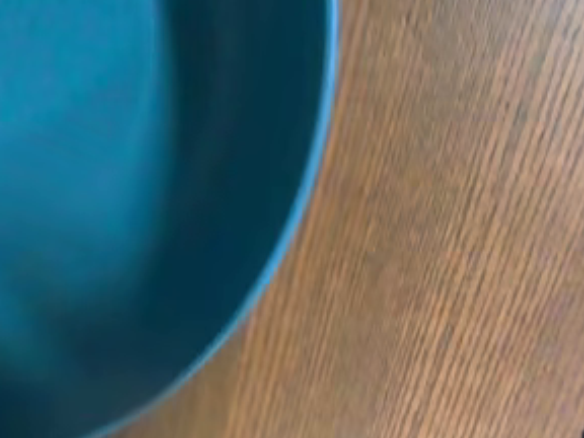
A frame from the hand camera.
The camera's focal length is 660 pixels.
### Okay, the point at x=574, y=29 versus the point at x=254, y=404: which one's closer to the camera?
The point at x=574, y=29.

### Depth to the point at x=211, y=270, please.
164 millimeters.

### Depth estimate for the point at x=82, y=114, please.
170 millimeters.

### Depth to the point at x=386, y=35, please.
165 millimeters.

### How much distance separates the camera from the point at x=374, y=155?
174 millimeters.

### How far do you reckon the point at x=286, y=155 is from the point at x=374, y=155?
32 millimeters.

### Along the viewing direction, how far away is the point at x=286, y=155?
151 millimeters.

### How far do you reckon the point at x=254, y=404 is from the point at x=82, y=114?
98 millimeters.

